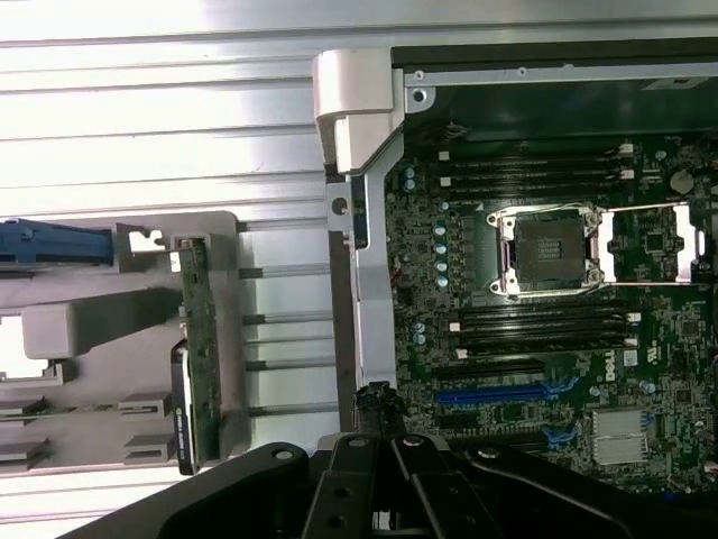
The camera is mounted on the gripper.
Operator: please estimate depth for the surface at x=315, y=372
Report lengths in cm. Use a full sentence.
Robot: Looking through the camera, the surface at x=315, y=372 is about 38.2 centimeters away.
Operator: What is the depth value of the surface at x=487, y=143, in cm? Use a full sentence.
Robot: The surface at x=487, y=143 has a depth from the camera of 35.1 centimeters.
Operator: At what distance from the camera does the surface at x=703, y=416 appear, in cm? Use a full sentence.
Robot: Measured from the camera, the surface at x=703, y=416 is 37.3 centimeters away.
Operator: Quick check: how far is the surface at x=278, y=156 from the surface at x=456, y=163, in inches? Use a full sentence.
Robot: The segment joining the surface at x=278, y=156 and the surface at x=456, y=163 has a length of 5.8 inches.
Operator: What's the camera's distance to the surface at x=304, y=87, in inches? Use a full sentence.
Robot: Seen from the camera, the surface at x=304, y=87 lies at a depth of 14.6 inches.
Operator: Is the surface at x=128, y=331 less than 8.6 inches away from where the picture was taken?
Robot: no
